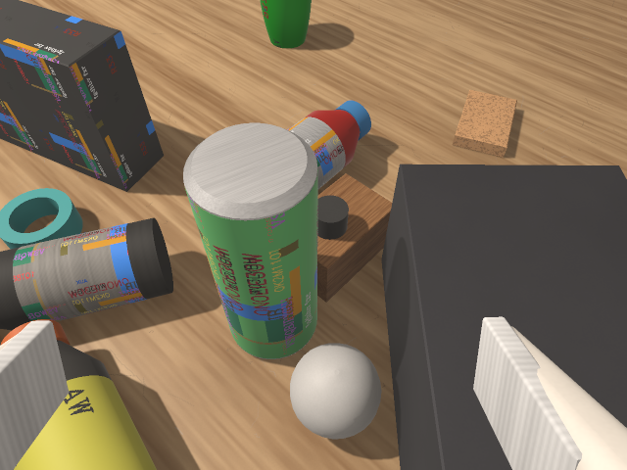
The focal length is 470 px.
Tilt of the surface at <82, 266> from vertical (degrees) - 61 degrees
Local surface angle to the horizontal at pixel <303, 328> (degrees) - 90 degrees
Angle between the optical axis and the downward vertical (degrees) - 38 degrees
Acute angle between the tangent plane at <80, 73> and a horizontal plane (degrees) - 90 degrees
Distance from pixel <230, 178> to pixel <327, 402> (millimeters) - 113 mm
